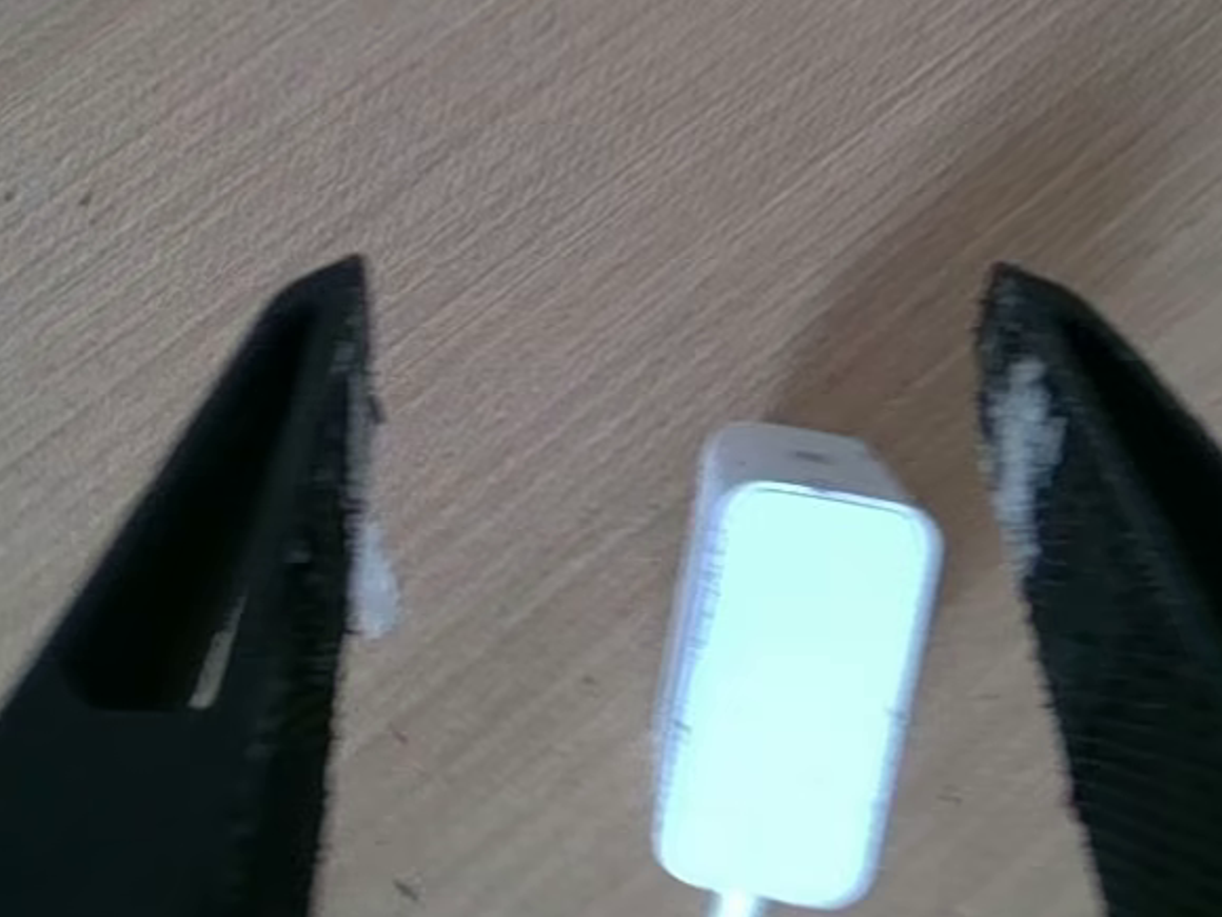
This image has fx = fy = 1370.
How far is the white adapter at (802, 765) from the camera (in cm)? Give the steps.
Real size ≈ 3.0 cm
Endpoints: (658, 738), (892, 782)
Apparent size = √((892 − 658)² + (782 − 738)²) = 238 px
Depth = focal length × real size ÷ apparent size = 1370 × 3.0 ÷ 238 = 17.3 cm
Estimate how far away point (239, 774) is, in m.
0.081
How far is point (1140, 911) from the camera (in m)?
0.098
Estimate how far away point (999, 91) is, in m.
0.257
